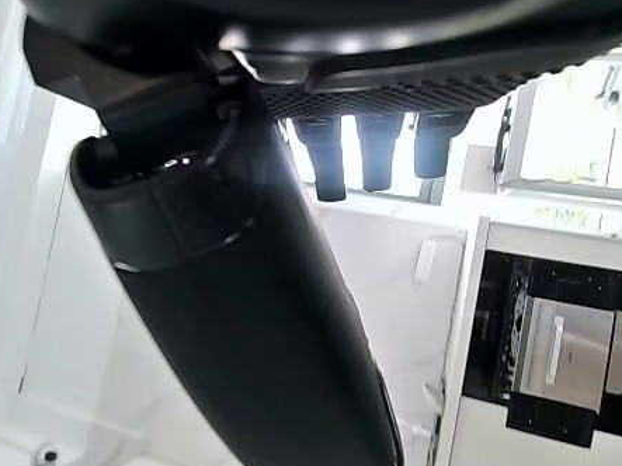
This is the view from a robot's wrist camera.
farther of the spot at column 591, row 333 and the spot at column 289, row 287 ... The spot at column 591, row 333.
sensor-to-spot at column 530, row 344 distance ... 1235 millimeters.
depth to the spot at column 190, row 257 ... 62 millimeters.
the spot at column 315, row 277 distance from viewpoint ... 68 millimeters.
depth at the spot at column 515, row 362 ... 1446 millimeters.
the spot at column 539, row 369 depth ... 1202 millimeters.
